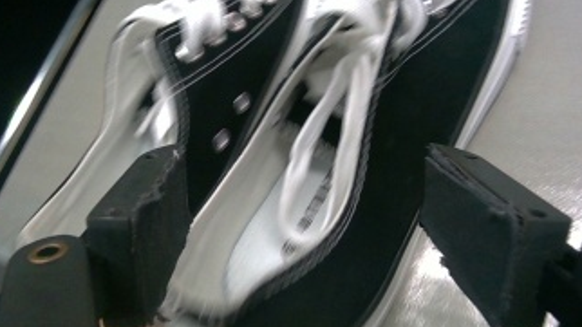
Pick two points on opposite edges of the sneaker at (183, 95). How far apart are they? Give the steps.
Real size ≈ 7.0 cm
Edge pixels: (110, 56), (250, 131)
Size in pixels = √((250 − 110)² + (131 − 56)²) = 159 px
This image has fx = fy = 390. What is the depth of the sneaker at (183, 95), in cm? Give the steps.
Depth = focal length × real size / size in pixels = 390 × 7.0 / 159 = 17.2 cm
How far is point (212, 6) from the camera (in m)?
0.18
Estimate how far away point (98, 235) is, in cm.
6.2
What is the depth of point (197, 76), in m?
0.17
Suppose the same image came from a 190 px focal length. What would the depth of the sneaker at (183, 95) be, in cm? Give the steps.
Depth = focal length × real size / size in pixels = 190 × 7.0 / 159 = 8.4 cm
